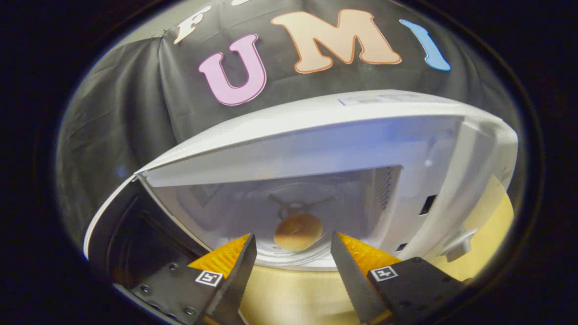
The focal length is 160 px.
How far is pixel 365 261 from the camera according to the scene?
7.7 centimetres

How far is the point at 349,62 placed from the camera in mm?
365

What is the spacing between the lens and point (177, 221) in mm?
180

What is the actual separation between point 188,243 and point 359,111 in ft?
0.98

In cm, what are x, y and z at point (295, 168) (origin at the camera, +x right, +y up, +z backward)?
(0.3, -0.3, -8.3)

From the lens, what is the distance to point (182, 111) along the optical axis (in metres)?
0.52

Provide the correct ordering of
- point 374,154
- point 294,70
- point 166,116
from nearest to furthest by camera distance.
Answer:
point 374,154
point 294,70
point 166,116

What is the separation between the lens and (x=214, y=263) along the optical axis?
0.08 metres

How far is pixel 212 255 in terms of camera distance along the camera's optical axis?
8.9cm

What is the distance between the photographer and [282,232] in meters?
0.22

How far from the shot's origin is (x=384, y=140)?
64 mm

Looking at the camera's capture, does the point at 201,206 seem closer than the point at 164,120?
Yes

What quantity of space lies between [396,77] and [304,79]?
30.7cm

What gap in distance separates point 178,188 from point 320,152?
0.23 metres

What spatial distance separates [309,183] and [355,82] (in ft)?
1.24

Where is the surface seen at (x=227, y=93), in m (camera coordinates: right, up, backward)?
(-0.221, 0.284, -0.488)

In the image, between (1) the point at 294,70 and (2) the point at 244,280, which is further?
(1) the point at 294,70

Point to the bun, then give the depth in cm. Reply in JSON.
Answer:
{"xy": [298, 231], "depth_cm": 21.8}
